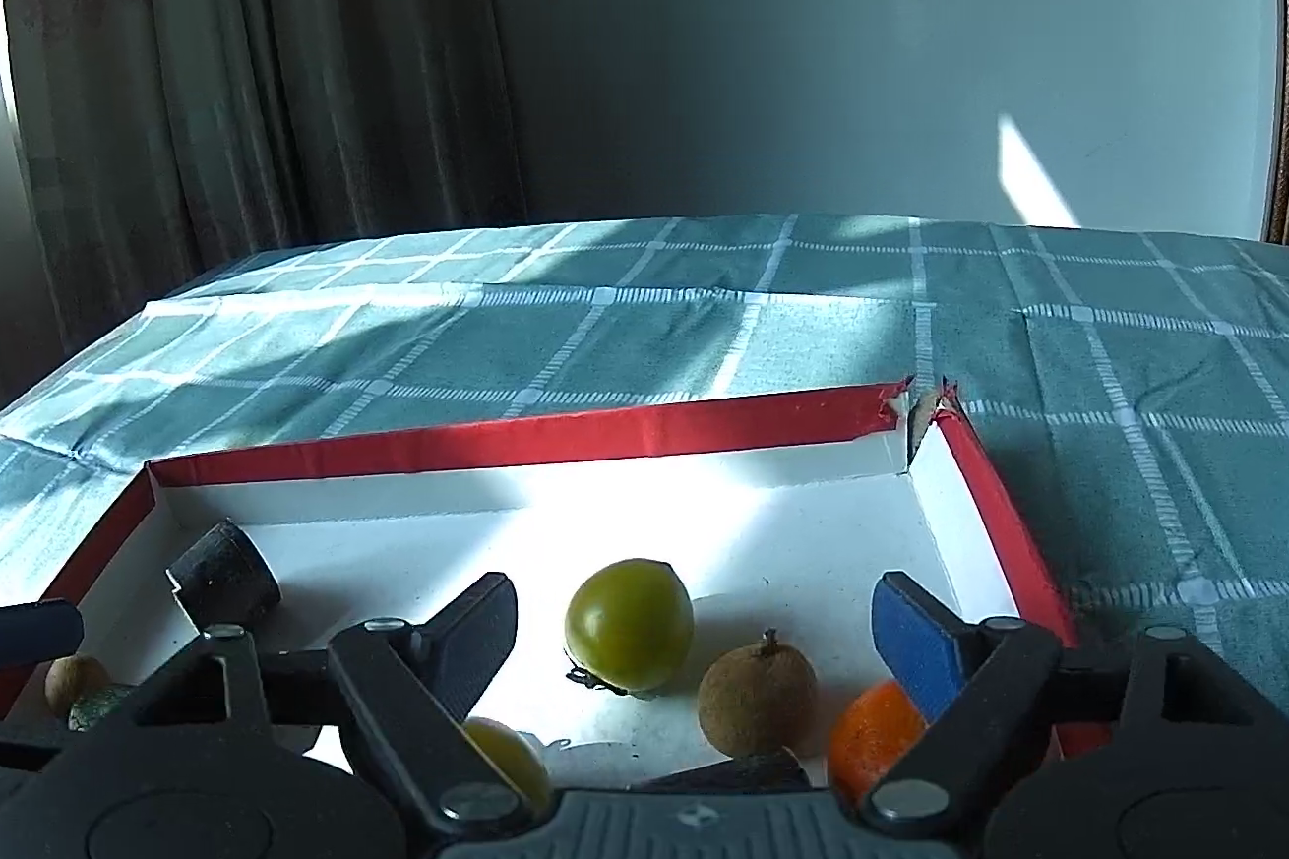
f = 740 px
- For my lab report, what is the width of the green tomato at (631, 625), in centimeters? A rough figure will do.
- About 3 cm.
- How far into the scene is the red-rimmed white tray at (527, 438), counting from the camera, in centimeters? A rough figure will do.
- 25 cm or so.
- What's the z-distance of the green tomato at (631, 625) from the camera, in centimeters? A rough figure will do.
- Estimated at 18 cm.
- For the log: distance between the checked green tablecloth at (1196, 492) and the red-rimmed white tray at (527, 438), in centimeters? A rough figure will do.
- The distance is about 25 cm.
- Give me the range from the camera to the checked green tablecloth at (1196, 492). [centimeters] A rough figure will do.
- It's 23 cm away.
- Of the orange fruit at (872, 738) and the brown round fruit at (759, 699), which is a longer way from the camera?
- It would be the brown round fruit.
